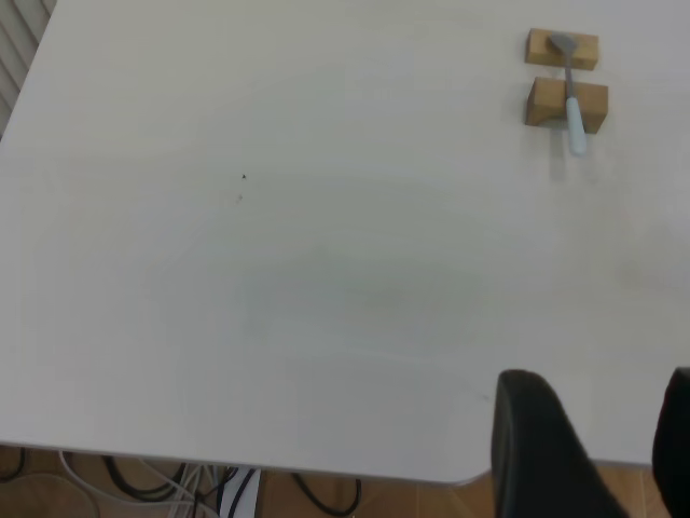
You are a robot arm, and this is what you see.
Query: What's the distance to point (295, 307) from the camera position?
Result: 505 mm
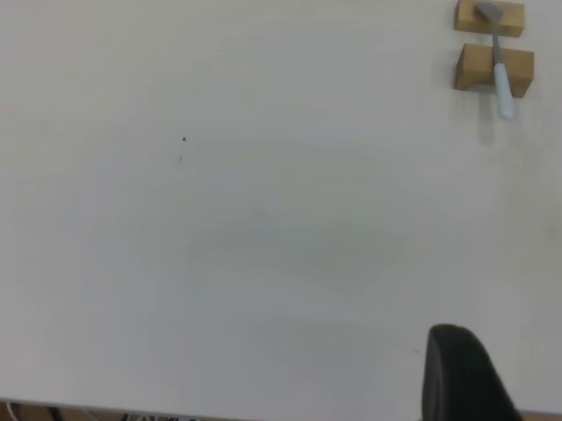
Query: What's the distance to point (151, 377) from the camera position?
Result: 463 mm
